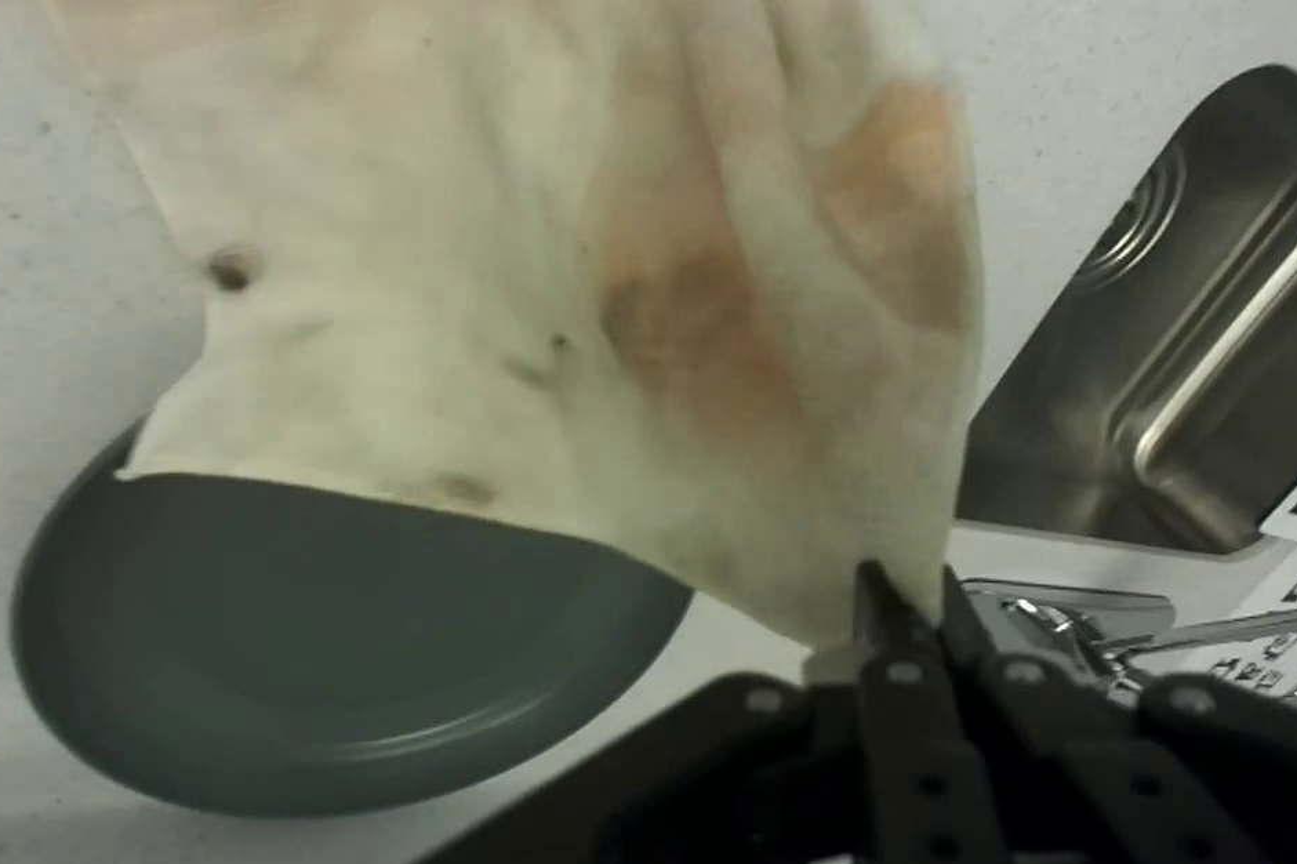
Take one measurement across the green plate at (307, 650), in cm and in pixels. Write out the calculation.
Actual size ≈ 21.8 cm
Edge pixels: (16, 585), (584, 722)
Size in the image = sqrt((584 - 16)^2 + (722 - 585)^2) = 584 px
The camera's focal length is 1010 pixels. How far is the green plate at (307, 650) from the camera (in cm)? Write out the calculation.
Depth = focal length * actual size / size in the image = 1010 * 21.8 / 584 = 37.7 cm
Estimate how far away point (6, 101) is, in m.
0.260
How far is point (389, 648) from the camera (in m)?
0.414
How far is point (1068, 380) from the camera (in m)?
0.492
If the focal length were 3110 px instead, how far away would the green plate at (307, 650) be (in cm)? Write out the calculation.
Depth = focal length * actual size / size in the image = 3110 * 21.8 / 584 = 116.1 cm
